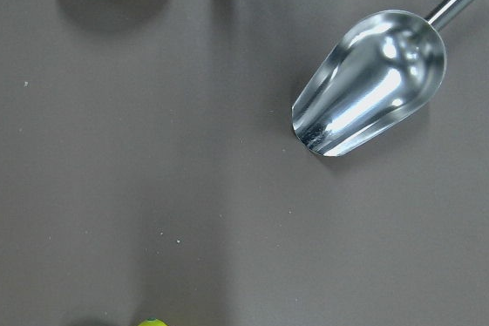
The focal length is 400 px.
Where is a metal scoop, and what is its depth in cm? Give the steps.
Position in the image: (384, 68)
Edge pixels: (359, 22), (432, 95)
Span in the image = sqrt((432 - 359)^2 + (95 - 22)^2) = 103 px
Real span ≈ 9.5 cm
Distance from the camera = focal length * real span / span in the image = 400 * 9.5 / 103 = 36.9 cm
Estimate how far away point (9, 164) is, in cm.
45.1
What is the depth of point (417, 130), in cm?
40.1
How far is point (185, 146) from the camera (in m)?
0.428
